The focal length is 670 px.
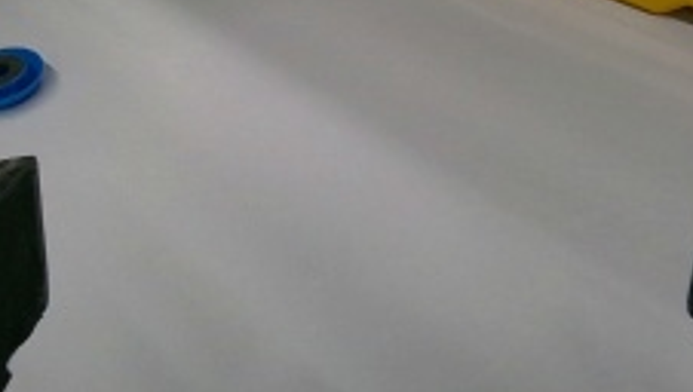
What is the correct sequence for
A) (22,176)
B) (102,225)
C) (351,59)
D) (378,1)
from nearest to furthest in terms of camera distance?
1. (22,176)
2. (102,225)
3. (351,59)
4. (378,1)

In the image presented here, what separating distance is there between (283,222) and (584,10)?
14.4cm

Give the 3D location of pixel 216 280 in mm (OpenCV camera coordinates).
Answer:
(-34, 21, 171)

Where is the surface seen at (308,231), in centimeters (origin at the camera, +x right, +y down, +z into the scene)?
(-1.1, 0.9, 18.1)

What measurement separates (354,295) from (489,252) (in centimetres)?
3.8

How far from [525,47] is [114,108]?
0.141 metres

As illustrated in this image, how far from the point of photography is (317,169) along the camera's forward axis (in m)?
0.196

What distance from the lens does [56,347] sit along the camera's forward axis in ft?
0.520

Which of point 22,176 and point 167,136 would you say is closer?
point 22,176

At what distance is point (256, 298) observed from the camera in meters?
0.169

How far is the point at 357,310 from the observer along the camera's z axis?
0.167 metres

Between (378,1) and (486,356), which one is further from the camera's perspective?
(378,1)

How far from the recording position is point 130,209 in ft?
0.607

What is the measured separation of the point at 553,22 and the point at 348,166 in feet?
0.338

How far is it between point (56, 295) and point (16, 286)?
9.2 centimetres

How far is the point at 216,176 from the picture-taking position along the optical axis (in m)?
0.193

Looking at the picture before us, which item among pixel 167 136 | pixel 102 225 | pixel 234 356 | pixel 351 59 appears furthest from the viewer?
pixel 351 59

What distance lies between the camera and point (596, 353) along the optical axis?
161 mm

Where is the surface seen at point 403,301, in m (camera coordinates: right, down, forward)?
(0.014, 0.026, 0.169)

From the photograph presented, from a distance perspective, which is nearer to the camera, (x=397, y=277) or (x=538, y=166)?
(x=397, y=277)

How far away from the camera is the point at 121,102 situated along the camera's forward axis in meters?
0.212

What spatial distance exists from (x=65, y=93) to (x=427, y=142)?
0.394 ft

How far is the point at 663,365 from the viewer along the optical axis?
16.0 cm
